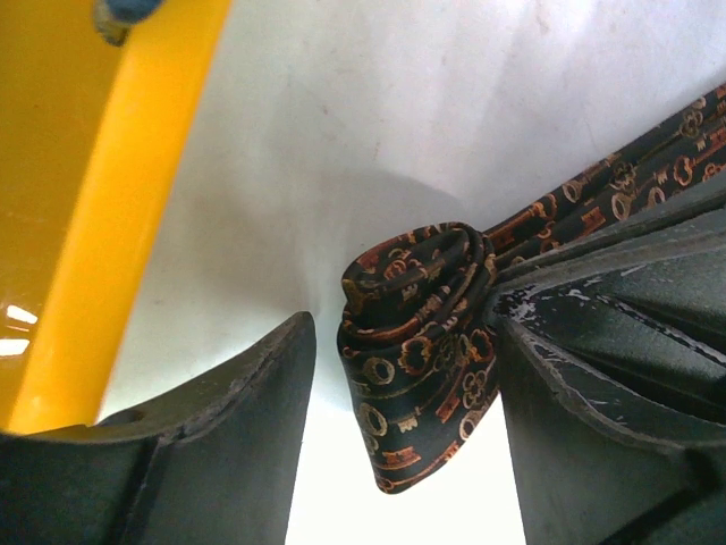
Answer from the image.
Q1. Relative to the gripper, how far over to the left or right is the yellow plastic tray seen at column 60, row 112 in centimeters?
A1. Close to 8.2 cm to the left.

Q2. Going 1 cm along the direction the fingers point: short of the yellow plastic tray still? Yes or no?
A2. yes

